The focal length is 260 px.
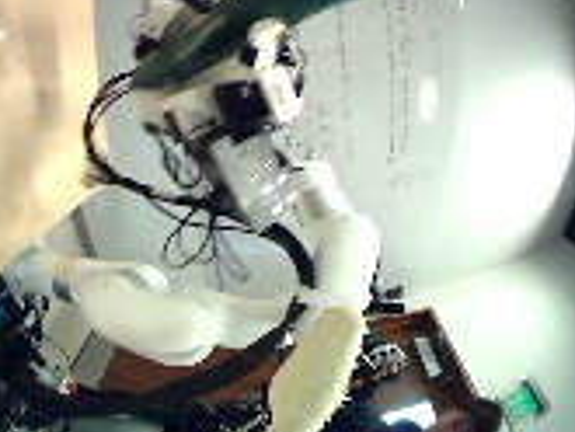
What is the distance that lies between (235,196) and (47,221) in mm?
546

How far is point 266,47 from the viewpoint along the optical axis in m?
0.116

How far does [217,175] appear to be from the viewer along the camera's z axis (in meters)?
0.157

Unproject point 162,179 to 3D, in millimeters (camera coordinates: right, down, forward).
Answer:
(-594, -143, 1187)

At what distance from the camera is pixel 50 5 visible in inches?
11.28

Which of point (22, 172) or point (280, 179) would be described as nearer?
point (280, 179)

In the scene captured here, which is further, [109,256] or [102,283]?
[109,256]

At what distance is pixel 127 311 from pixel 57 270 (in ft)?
0.696

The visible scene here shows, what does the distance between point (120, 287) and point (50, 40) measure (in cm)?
51.7

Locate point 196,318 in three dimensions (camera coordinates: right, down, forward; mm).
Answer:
(-117, 150, 367)

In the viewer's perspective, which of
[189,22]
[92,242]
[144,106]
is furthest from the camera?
[92,242]

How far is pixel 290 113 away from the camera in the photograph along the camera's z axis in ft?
0.486

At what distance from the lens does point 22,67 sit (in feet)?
0.937

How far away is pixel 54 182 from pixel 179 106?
0.504 metres

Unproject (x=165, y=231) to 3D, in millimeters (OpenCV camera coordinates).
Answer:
(-632, 116, 1366)

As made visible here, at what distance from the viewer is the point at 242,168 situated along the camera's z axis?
0.515 feet

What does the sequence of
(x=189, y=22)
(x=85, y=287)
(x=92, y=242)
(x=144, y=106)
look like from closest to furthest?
(x=189, y=22) → (x=144, y=106) → (x=85, y=287) → (x=92, y=242)

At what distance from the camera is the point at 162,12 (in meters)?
0.144

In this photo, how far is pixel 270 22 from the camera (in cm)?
10.9

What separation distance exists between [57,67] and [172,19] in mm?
500

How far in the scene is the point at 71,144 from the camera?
48.8 centimetres

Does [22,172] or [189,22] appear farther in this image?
[22,172]

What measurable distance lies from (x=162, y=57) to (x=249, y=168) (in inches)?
3.99
